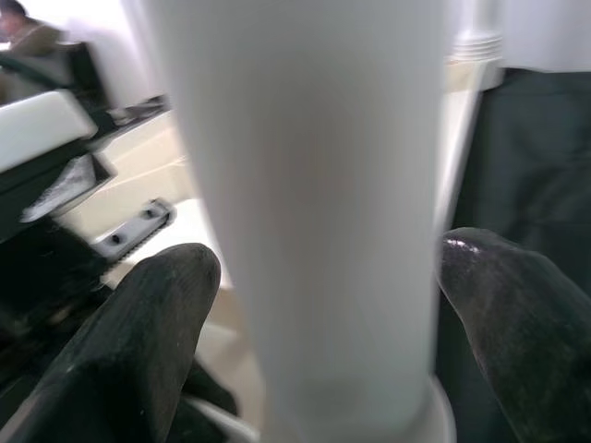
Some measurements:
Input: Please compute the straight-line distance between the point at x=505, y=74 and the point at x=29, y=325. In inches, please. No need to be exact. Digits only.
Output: 20
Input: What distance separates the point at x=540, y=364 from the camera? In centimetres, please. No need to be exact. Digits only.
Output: 6
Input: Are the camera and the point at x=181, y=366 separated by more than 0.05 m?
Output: Yes.
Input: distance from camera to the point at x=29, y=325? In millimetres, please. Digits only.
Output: 113
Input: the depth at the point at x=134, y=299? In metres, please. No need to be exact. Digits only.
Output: 0.06
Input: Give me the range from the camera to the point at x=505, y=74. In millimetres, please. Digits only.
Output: 449
